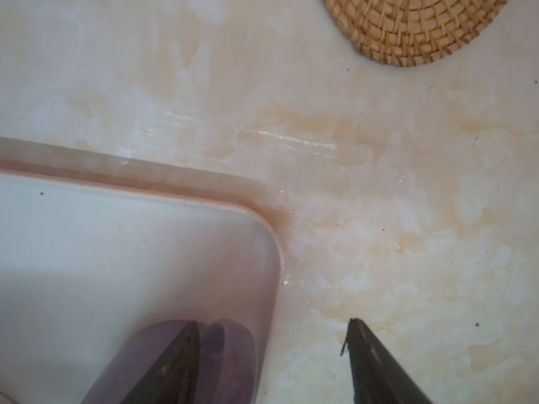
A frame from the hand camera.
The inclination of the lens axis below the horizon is 72°.
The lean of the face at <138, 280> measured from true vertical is 90°.
